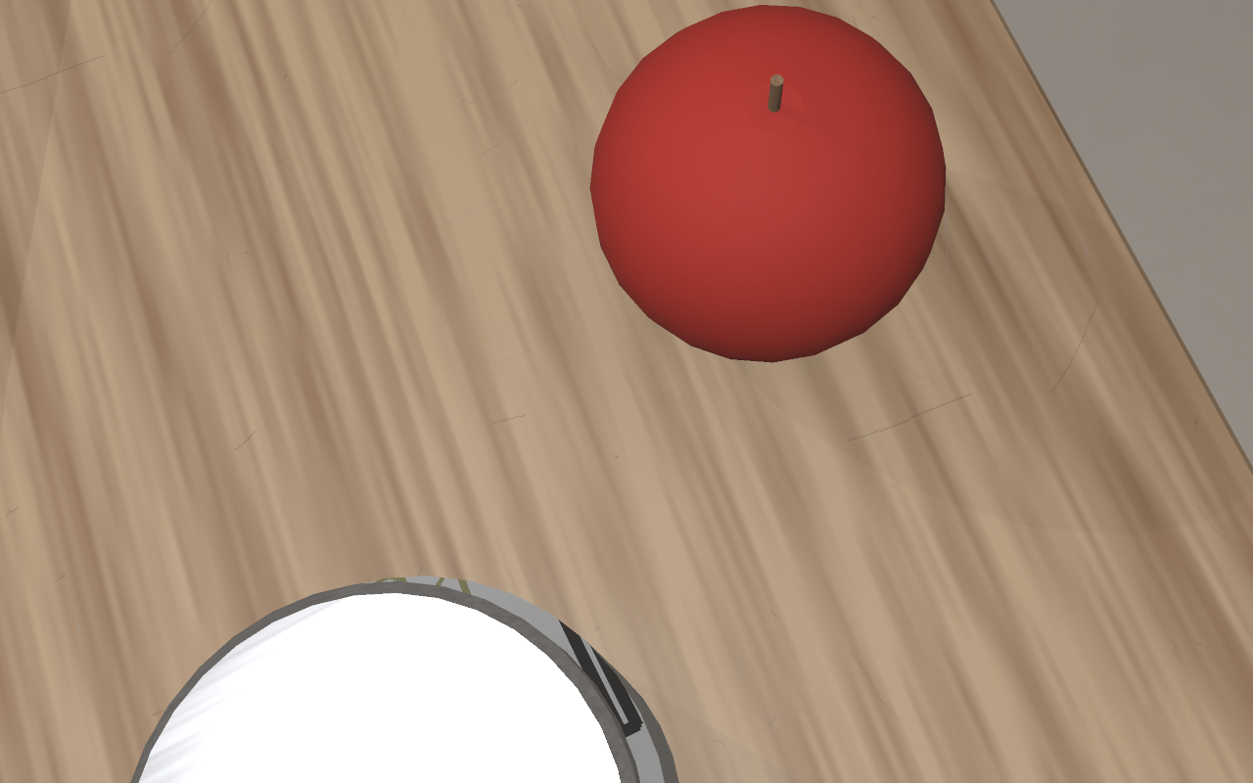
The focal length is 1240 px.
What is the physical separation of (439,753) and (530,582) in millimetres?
123

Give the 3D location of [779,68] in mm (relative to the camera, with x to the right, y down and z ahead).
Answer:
(31, -66, 251)

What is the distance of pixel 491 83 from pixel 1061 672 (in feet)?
0.684

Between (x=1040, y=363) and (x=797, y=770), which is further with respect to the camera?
(x=1040, y=363)

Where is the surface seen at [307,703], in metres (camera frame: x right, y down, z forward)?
(-0.046, 0.045, 0.178)

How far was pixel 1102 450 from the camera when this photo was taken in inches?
11.76

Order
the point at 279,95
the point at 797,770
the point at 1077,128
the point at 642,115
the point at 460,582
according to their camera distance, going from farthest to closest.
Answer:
the point at 1077,128 → the point at 279,95 → the point at 797,770 → the point at 642,115 → the point at 460,582

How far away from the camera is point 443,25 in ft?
1.125

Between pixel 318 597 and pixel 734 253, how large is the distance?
11.2 centimetres

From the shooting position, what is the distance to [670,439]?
30.6 centimetres

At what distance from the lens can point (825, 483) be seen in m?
0.301

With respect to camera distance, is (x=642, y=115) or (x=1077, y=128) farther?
(x=1077, y=128)

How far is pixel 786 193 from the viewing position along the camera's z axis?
0.246 meters

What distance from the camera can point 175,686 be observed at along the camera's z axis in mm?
296

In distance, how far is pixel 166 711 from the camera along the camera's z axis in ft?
0.592

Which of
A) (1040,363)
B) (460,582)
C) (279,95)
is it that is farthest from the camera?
(279,95)

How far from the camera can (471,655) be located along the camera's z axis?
0.585ft

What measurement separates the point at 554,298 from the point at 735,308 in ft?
0.241

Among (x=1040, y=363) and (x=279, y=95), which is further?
(x=279, y=95)

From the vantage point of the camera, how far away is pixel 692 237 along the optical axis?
252 millimetres

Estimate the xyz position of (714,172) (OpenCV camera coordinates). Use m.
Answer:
(0.018, -0.044, 0.248)

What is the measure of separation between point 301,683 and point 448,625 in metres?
0.023
